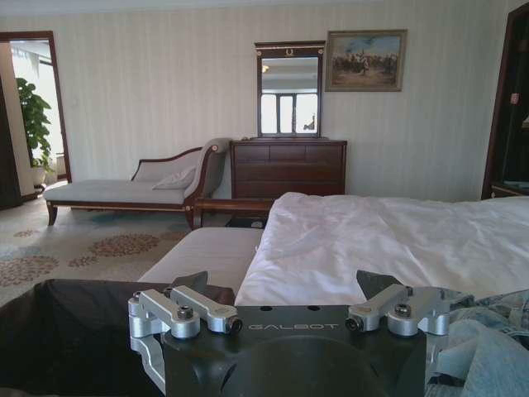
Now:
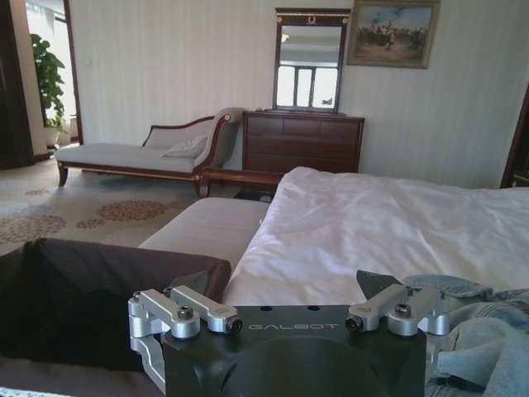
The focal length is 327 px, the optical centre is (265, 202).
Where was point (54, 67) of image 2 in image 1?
[39, 108]
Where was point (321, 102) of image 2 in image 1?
[304, 128]
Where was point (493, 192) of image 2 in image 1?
[474, 204]
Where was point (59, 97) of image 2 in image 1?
[45, 137]
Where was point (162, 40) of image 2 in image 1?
[147, 77]
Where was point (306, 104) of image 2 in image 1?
[289, 130]
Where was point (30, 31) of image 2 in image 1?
[16, 75]
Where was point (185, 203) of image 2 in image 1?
[178, 234]
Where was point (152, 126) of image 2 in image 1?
[140, 161]
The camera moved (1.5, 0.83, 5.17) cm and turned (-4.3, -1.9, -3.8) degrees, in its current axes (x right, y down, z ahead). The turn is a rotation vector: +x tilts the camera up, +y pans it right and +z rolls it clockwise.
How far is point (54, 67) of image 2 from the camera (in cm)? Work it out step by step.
Match in image 1: (39, 108)
Lens distortion: small
Without the rotation = (39, 108) rotated by (4.3, 1.9, 3.8) degrees = (57, 69)
Disparity in x = 57 - 54 = 3 px, too small to triangulate
Depth ~ 477.4 cm
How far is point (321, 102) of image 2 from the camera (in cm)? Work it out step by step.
Match in image 1: (304, 128)
Lens distortion: small
Without the rotation = (304, 128) rotated by (4.3, 1.9, 3.8) degrees = (322, 105)
Disparity in y = 105 - 102 = 3 px, too small to triangulate
Depth ~ 346.9 cm
